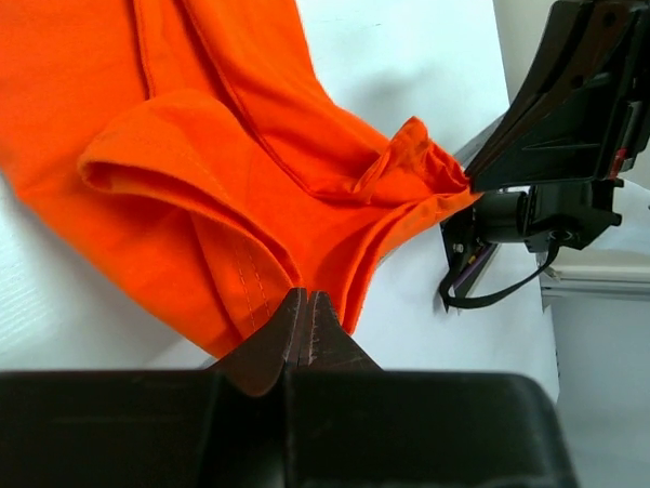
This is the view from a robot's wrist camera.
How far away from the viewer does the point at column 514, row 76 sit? 67.7 cm.
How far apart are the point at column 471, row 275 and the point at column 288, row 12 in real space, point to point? 36.8 cm.
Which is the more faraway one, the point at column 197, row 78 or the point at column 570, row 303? The point at column 570, row 303.
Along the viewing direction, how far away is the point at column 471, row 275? 52.1 cm.
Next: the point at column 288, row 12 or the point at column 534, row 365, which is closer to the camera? The point at column 288, row 12.
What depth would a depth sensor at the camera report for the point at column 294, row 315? 11.6 cm.
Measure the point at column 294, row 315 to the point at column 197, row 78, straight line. 17.4 cm.
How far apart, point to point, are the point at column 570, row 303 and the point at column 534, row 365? 15.8 cm.
